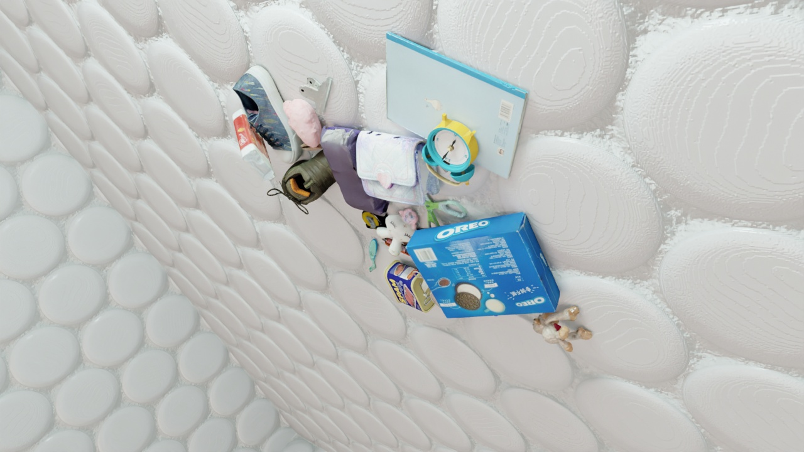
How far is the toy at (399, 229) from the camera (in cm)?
122.4
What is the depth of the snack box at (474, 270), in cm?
108.3
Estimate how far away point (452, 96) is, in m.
0.929
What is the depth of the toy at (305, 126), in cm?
119.1
